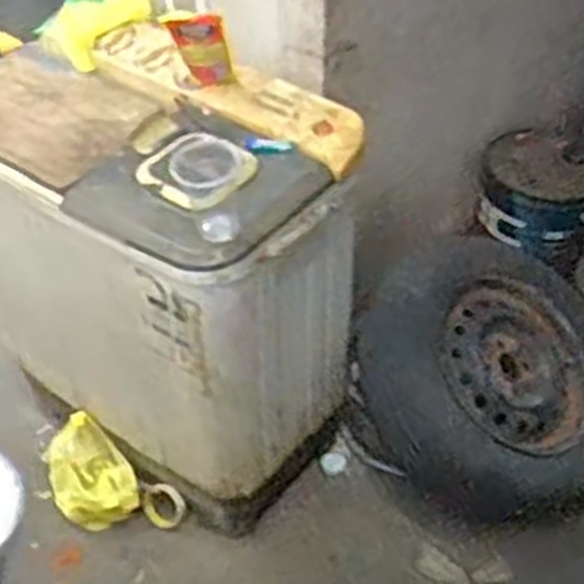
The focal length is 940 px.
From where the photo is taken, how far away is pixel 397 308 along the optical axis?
6.055 feet

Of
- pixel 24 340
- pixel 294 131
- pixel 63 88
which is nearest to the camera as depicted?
pixel 294 131

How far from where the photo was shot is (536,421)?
1.800 metres

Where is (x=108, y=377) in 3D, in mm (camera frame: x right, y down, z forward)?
(-346, 162, 1783)

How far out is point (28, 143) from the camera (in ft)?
5.104

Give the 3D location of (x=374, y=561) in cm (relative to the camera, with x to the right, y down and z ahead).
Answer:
(15.7, 51.3, 177.4)

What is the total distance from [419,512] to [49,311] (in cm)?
83.4

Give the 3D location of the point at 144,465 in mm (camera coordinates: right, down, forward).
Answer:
(-287, 340, 1843)

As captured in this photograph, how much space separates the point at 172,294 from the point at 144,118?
305 millimetres

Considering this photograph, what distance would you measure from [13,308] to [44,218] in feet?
1.119

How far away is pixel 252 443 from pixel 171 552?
0.329 m

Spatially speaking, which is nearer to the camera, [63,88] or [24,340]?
[63,88]

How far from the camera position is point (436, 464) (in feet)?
6.138

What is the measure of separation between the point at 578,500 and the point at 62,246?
1009 mm

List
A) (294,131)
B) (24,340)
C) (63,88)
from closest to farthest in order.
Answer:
1. (294,131)
2. (63,88)
3. (24,340)

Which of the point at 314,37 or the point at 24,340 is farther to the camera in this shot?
the point at 24,340

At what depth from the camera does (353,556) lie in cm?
183.7

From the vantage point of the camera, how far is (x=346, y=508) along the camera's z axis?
6.271 ft

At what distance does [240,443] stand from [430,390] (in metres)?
0.423

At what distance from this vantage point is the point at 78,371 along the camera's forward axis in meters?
1.814

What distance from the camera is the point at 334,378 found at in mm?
1812

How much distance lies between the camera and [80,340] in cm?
172.5
